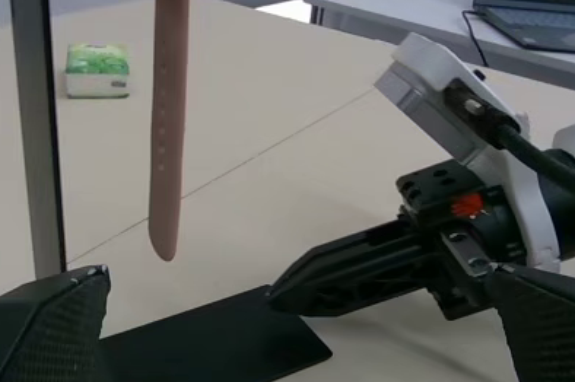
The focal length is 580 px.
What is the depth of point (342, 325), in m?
0.276
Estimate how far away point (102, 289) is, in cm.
10.0
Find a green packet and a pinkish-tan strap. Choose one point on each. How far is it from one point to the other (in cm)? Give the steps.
Green packet: at (98, 67), depth ≈ 48.6 cm
Pinkish-tan strap: at (172, 0), depth ≈ 16.0 cm
Gap across the image ≈ 13.3 cm
Depth gap = 48.6 - 16.0 = 32.6 cm
Total distance = √(gap across the image² + depth gap²) = √(13.3² + 32.6²) = 35.2 cm
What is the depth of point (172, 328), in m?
0.264
